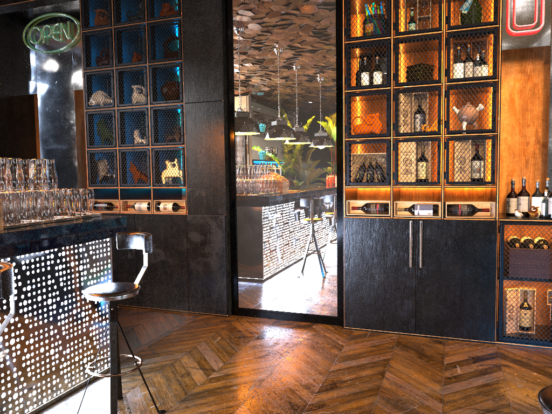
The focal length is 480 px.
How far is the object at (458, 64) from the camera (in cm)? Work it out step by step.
Opposite edges: (458, 46), (457, 78)
True size ≈ 28.0 cm
Size in pixels = √((458 − 457)² + (78 − 46)²) = 32 px
Depth = focal length × true size / size in pixels = 480 × 28.0 / 32 = 420.0 cm
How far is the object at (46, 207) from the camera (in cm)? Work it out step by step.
Opposite edges: (44, 190), (46, 220)
True size ≈ 20.0 cm
Size in pixels = √((46 − 44)² + (220 − 190)²) = 30 px
Depth = focal length × true size / size in pixels = 480 × 20.0 / 30 = 320.0 cm
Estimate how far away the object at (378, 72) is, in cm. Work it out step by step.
Opposite edges: (377, 56), (377, 84)
True size ≈ 26.5 cm
Size in pixels = 84 − 56 = 28 px
Depth = focal length × true size / size in pixels = 480 × 26.5 / 28 = 454.3 cm
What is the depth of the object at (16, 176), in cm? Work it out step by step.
Opposite edges: (15, 158), (19, 191)
True size ≈ 20.8 cm
Size in pixels = √((19 − 15)² + (191 − 158)²) = 33 px
Depth = focal length × true size / size in pixels = 480 × 20.8 / 33 = 302.5 cm
